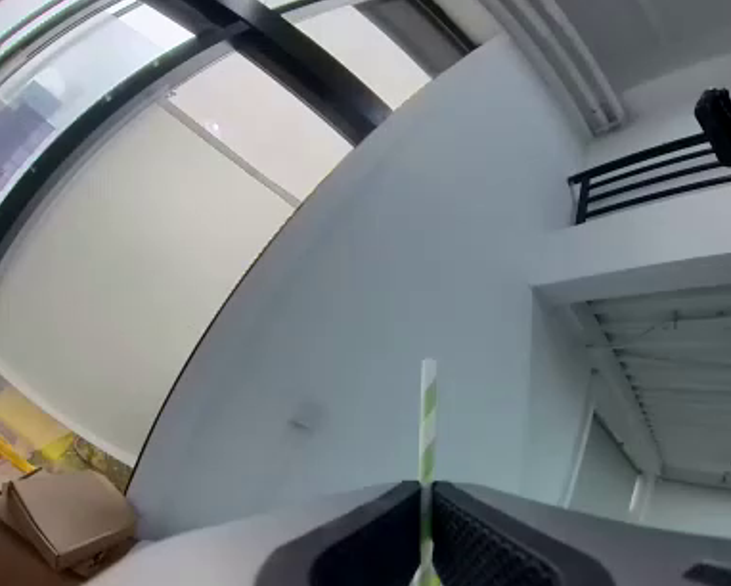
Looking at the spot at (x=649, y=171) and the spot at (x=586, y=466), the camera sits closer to the spot at (x=649, y=171).
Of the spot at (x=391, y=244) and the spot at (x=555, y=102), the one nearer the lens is the spot at (x=391, y=244).
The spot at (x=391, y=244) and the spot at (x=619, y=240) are 1.26 m apart.
